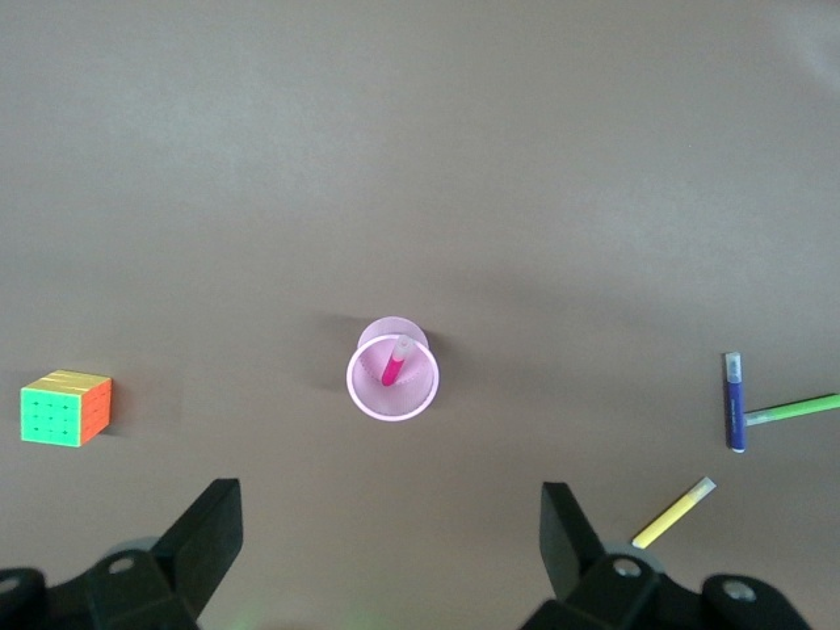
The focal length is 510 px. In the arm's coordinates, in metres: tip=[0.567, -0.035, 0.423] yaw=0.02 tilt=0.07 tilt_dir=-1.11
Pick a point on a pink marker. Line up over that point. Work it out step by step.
Pink marker: at (403, 344)
Where the gripper would land: (403, 323)
Gap right in the image ≈ 0.001 m
Gap up in the image ≈ -0.010 m
Image right, in the arm's axes = (cos(yaw), sin(yaw)) = (cos(0.02), sin(0.02)) = (1.000, 0.020)
Image up, in the arm's axes = (-sin(yaw), cos(yaw)) = (-0.020, 1.000)
Move = gap right × image right + gap up × image up = 0.001 × (1.000, 0.020) + (-0.010) × (-0.020, 1.000) = (0.001, -0.010) m
Goal = tip + move = (0.567, -0.035) + (0.001, -0.010) = (0.568, -0.045) m
Length of the move = √(0.001² + (-0.010)²) = 0.010 m
Lined up before moving (within 0.02 m)? 0.010 < 0.02, so yes
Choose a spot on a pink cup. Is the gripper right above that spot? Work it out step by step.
Pink cup: at (395, 403)
Where the gripper would land: (403, 323)
Gap right in the image ≈ -0.010 m
Gap up in the image ≈ -0.082 m
Image right, in the arm's axes = (cos(yaw), sin(yaw)) = (cos(0.02), sin(0.02)) = (1.000, 0.020)
Image up, in the arm's axes = (-sin(yaw), cos(yaw)) = (-0.020, 1.000)
Move = gap right × image right + gap up × image up = -0.010 × (1.000, 0.020) + (-0.082) × (-0.020, 1.000) = (-0.008, -0.082) m
Goal = tip + move = (0.567, -0.035) + (-0.008, -0.082) = (0.559, -0.117) m
Length of the move = √((-0.008)² + (-0.082)²) = 0.082 m
Lined up (within 0.02 m)? 0.082 ≥ 0.02, so no
